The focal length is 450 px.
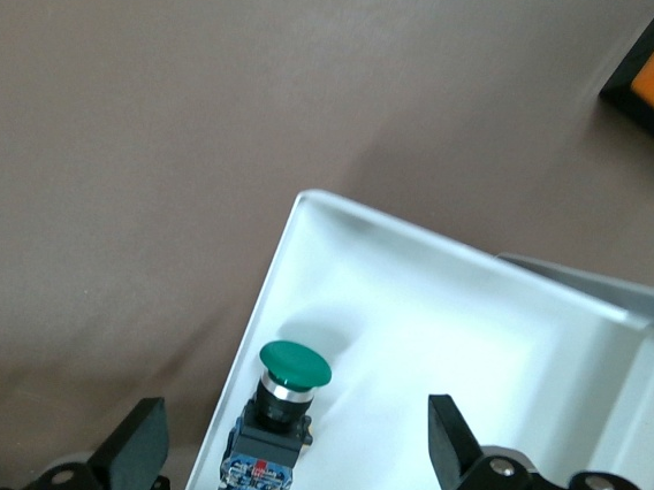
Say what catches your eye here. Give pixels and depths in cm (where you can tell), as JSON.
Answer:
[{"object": "green-capped button", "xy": [283, 408], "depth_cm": 22.5}, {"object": "drawer", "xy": [450, 321]}]

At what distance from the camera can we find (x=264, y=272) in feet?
1.051

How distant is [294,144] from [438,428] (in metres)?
0.223

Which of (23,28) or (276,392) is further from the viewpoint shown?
(23,28)

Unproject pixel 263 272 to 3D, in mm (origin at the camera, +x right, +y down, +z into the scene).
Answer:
(-46, 19, 320)

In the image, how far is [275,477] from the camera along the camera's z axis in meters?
0.228

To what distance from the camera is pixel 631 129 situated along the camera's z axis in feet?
1.057

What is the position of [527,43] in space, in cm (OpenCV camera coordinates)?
(14.2, -14.3, 31.1)

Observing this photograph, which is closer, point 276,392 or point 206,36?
point 276,392

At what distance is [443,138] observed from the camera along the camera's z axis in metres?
0.316

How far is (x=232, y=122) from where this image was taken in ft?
0.999

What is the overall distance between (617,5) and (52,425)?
1.665 feet

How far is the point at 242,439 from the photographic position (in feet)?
0.725

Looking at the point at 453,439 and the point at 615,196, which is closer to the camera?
the point at 453,439

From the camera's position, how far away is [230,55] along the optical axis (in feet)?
0.980

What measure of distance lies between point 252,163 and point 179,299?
11.0 cm

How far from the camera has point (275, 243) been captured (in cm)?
31.8

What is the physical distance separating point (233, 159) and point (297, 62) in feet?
0.260
